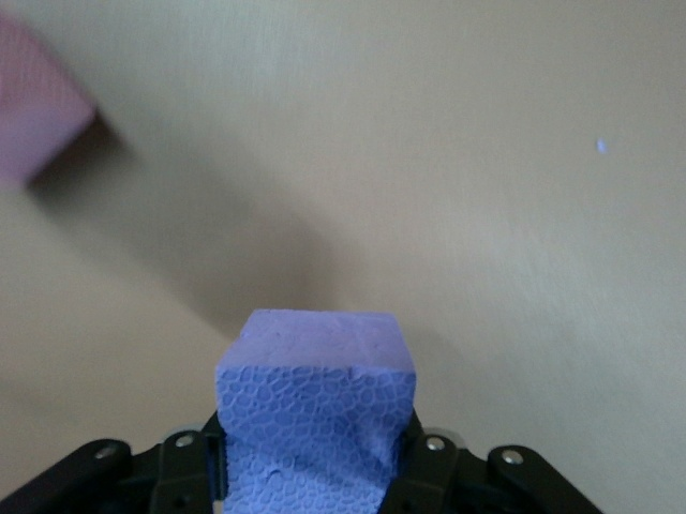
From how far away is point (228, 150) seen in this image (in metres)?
0.220

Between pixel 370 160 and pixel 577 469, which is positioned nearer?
pixel 370 160

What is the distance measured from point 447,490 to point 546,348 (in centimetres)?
17.2

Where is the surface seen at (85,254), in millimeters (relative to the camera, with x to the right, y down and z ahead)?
(-150, -4, 236)

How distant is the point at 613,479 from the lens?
250 millimetres

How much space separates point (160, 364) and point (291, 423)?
0.519ft

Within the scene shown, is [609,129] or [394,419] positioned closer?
[394,419]

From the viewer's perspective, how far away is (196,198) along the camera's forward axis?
0.226 metres

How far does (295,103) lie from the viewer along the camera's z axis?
214 mm

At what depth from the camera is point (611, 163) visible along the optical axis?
0.212 metres

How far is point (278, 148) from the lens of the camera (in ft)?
0.717

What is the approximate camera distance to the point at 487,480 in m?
0.106

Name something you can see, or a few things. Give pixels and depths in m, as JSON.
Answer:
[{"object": "purple block", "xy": [316, 402], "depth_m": 0.122}]

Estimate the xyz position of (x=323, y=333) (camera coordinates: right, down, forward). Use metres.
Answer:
(-0.008, 0.025, 0.146)

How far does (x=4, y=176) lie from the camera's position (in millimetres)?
208

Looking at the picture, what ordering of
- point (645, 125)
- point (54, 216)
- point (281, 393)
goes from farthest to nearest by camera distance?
point (54, 216)
point (645, 125)
point (281, 393)

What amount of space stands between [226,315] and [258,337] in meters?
0.107

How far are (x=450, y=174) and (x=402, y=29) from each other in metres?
0.075
